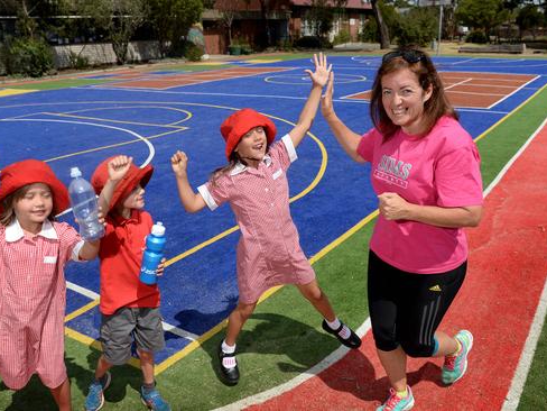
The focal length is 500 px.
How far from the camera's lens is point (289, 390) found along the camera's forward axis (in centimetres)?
414

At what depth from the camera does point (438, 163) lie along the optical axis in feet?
9.31

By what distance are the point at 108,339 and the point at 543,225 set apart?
654 cm

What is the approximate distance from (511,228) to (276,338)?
14.5 feet

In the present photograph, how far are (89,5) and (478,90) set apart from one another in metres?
29.5

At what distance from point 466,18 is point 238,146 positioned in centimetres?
6244

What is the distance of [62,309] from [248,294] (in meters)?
1.37

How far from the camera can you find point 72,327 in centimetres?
518

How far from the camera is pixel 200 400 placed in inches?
159

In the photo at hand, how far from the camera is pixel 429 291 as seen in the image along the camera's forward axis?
316 centimetres

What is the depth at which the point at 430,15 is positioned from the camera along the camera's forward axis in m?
54.4

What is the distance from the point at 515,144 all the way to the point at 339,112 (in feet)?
21.2

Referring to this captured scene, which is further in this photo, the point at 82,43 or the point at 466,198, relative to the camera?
the point at 82,43

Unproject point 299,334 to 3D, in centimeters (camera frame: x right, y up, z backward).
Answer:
(26, -128, -494)

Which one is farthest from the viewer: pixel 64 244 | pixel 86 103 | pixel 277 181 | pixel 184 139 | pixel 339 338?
pixel 86 103

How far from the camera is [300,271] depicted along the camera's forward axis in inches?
158

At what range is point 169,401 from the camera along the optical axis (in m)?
4.03

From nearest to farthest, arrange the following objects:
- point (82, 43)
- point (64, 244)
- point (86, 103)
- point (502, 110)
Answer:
point (64, 244), point (502, 110), point (86, 103), point (82, 43)

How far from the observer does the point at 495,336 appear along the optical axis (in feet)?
15.9

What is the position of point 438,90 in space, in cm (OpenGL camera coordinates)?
(97, 68, -294)

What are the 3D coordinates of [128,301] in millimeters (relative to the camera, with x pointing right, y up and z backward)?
(-1053, -695, -3574)

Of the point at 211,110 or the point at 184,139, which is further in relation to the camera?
the point at 211,110

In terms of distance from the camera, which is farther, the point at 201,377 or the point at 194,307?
the point at 194,307
